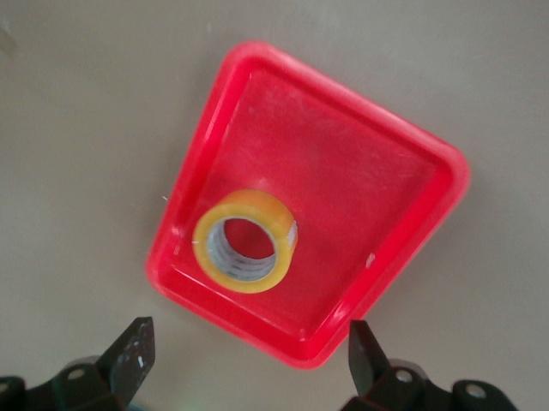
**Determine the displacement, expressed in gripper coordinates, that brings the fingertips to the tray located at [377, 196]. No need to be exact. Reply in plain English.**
Using the gripper's own axes, the move from the fingertips to the tray located at [377, 196] is 5 in right, 2 in up and 8 in forward.

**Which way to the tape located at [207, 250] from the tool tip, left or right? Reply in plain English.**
Aligning the TCP with the tape located at [207, 250] requires a shift to the left.

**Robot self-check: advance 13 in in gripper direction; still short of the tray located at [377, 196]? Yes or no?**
no

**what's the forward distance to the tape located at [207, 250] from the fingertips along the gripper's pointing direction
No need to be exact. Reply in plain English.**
The forward distance from the fingertips along the gripper's axis to the tape located at [207, 250] is 9 in.

